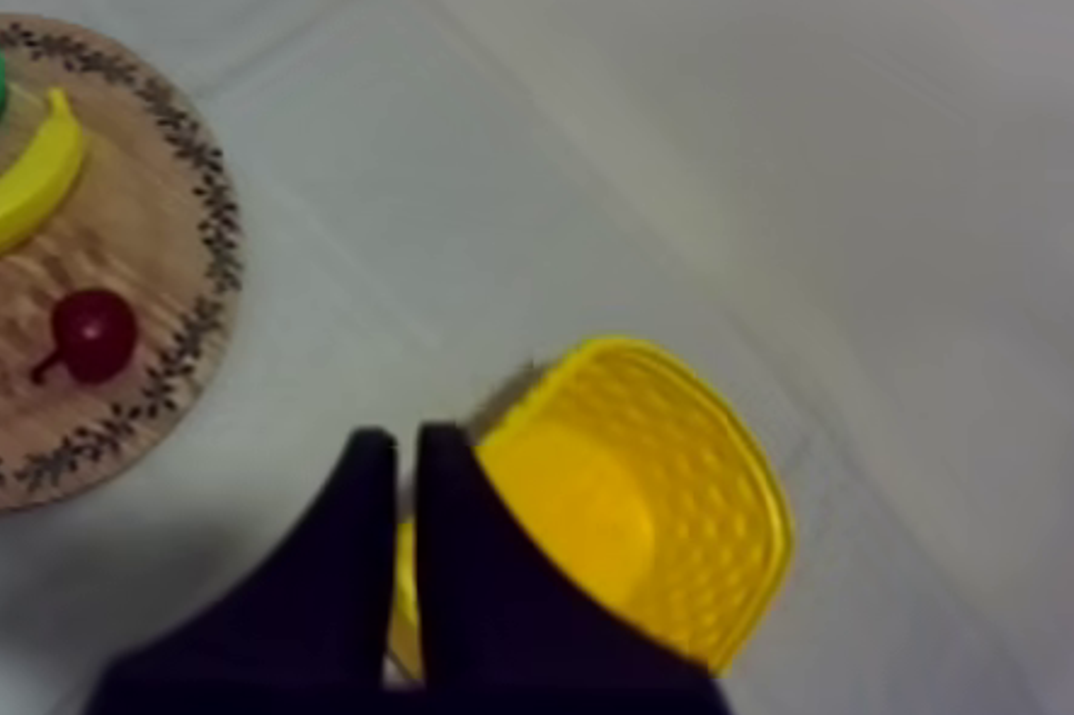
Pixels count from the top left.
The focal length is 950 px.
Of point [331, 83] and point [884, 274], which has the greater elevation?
It's point [884, 274].

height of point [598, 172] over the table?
It's 0.0 cm up.

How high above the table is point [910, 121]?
Its height is 20.0 cm.

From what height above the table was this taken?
It's 50.5 cm up.

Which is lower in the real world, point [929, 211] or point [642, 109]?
It's point [642, 109].

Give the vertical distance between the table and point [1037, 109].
It's 27.2 cm up.

